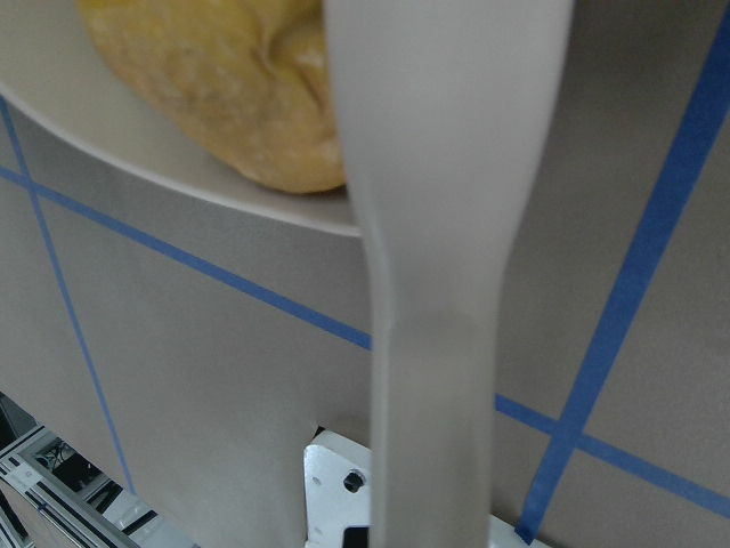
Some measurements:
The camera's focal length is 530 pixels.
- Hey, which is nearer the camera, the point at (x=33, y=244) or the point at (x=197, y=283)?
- That would be the point at (x=197, y=283).
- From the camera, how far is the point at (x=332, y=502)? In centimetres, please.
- Its depth is about 33.8 centimeters.
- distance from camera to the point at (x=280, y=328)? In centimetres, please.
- Roughly 30.4 centimeters.
